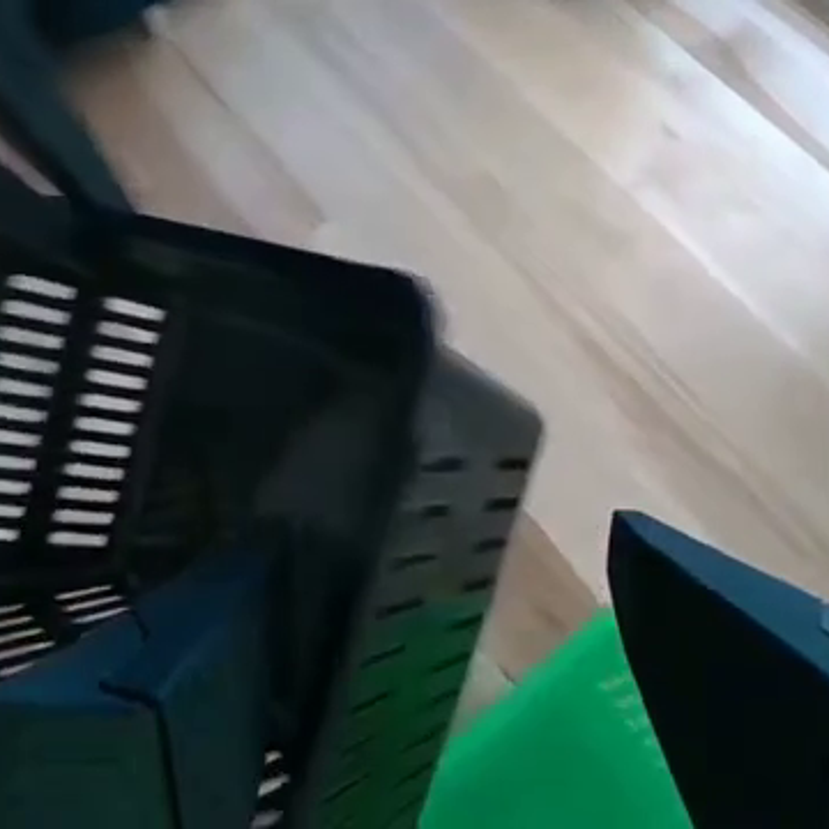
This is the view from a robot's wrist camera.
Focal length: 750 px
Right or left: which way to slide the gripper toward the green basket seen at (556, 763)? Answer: From what I can see, right.
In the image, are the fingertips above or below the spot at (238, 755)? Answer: In the image, the fingertips are above the spot at (238, 755).
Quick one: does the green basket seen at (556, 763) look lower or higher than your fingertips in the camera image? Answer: In the camera image, the green basket seen at (556, 763) appears lower than the fingertips.
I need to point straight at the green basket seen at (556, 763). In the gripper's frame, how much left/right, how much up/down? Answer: You'd move 1.8 in to the right and 5.6 in down.
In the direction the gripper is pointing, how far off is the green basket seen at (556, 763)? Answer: It's 3.8 in.
